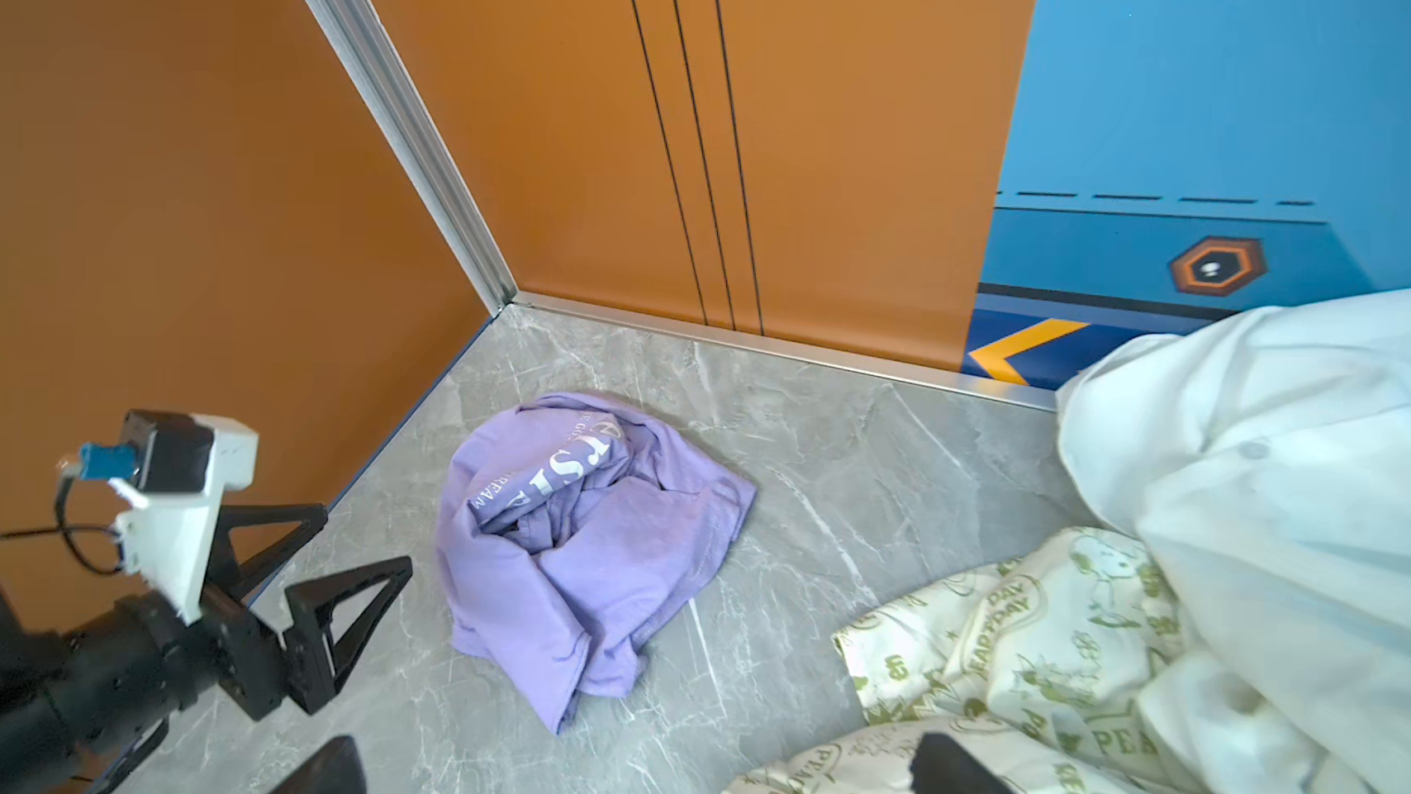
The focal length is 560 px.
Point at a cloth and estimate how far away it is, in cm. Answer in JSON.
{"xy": [549, 534], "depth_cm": 47.8}
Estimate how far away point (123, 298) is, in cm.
50.3
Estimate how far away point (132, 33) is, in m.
0.46
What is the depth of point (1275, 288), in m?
0.36
